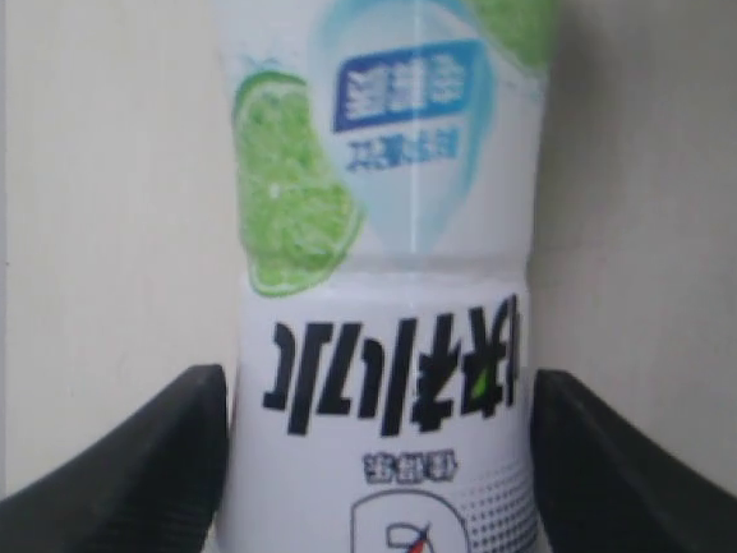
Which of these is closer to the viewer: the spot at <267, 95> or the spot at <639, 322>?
spot at <267, 95>
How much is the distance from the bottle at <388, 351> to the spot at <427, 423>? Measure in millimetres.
13
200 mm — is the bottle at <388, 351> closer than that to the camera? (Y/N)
Y
